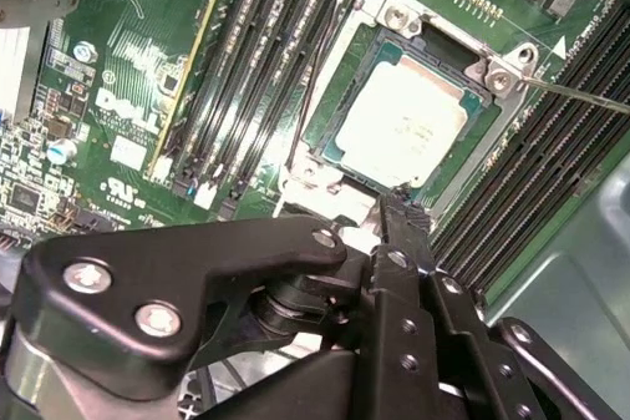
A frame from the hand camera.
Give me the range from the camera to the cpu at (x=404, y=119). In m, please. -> approx. 0.193m
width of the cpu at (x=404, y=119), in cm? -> approx. 4.2cm
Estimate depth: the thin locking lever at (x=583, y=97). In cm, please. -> approx. 15.0cm
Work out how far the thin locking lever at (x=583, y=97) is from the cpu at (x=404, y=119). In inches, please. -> approx. 2.6in
